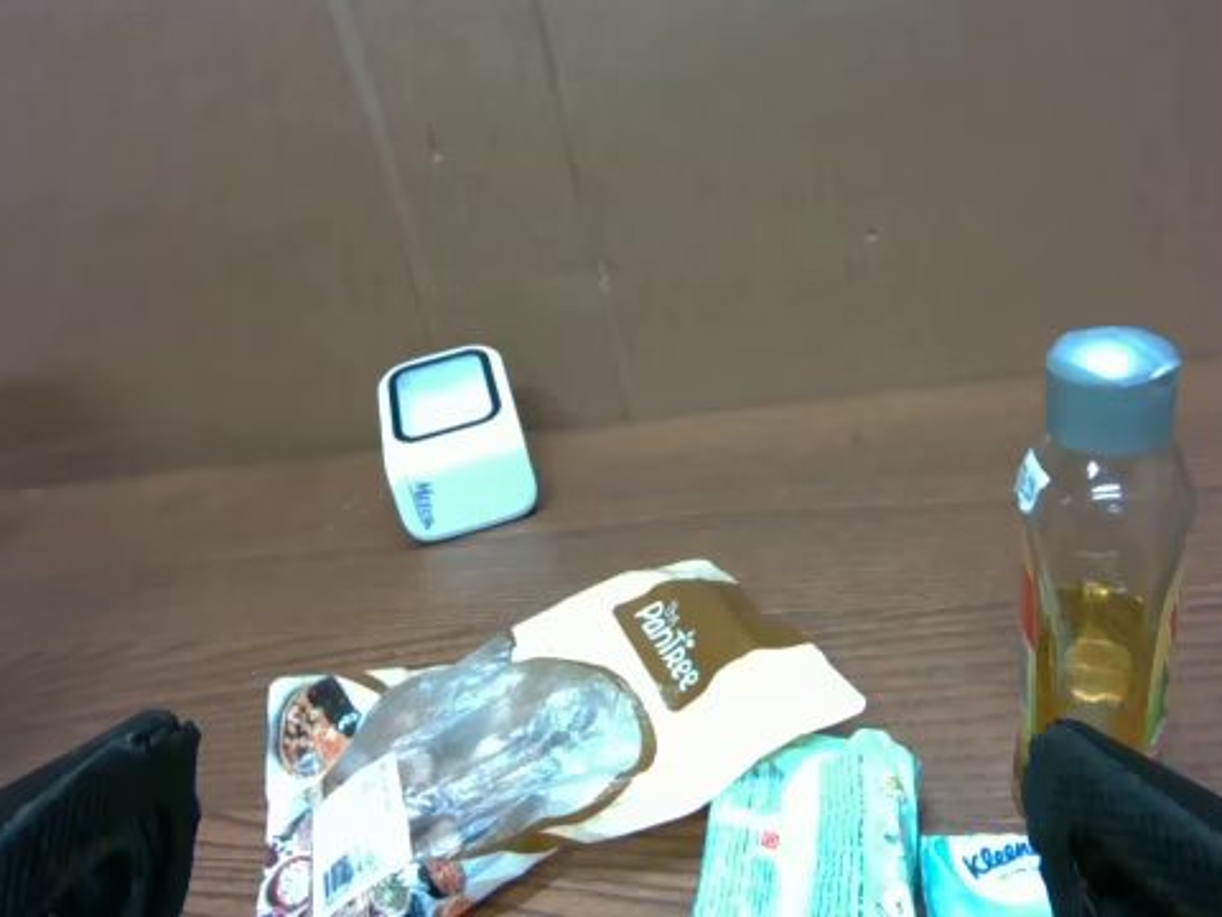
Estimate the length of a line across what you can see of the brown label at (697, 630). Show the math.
True size: about 5.3 cm
Edge pixels: (642, 661), (750, 603)
Size in pixels = sqrt((750 - 642)^2 + (661 - 603)^2) = 123 px
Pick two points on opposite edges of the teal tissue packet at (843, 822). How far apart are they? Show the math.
True size: about 6.6 cm
Edge pixels: (709, 822), (917, 822)
Size in pixels = 917 - 709 = 208 px
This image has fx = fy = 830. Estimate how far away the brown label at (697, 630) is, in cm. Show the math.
Distance from the camera = focal length * true size / size in pixels = 830 * 5.3 / 123 = 35.8 cm
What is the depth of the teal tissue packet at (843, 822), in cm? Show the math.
Distance from the camera = focal length * true size / size in pixels = 830 * 6.6 / 208 = 26.3 cm
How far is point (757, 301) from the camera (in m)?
0.596
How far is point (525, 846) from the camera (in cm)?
28.7
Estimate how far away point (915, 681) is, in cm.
34.5
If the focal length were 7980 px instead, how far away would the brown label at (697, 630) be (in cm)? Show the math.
Distance from the camera = focal length * true size / size in pixels = 7980 * 5.3 / 123 = 343.9 cm
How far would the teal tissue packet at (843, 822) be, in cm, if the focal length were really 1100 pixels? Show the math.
Distance from the camera = focal length * true size / size in pixels = 1100 * 6.6 / 208 = 34.9 cm
